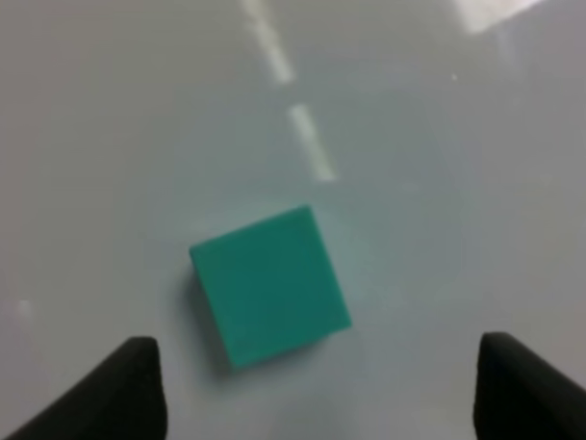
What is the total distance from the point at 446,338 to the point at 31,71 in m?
0.695

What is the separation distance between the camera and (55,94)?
81.8 centimetres

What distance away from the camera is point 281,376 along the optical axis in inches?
33.52

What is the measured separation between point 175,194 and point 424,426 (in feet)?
1.627

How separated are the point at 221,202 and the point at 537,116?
0.469m

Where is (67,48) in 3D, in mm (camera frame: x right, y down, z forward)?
(-311, -236, 813)

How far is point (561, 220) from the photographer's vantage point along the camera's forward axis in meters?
0.852

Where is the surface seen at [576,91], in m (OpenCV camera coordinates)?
(0.402, -0.181, 0.831)

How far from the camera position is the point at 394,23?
804 millimetres

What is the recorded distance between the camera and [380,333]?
825mm

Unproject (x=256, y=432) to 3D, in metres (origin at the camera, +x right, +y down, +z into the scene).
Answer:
(-0.054, 0.317, 0.866)

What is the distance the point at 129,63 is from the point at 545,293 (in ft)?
2.232

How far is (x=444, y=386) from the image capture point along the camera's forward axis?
842mm

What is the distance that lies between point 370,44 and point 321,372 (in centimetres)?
46.5

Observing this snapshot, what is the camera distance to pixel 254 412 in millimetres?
865

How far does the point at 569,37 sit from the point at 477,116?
16.1cm

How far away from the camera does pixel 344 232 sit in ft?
2.688

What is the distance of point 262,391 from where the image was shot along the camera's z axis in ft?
2.820
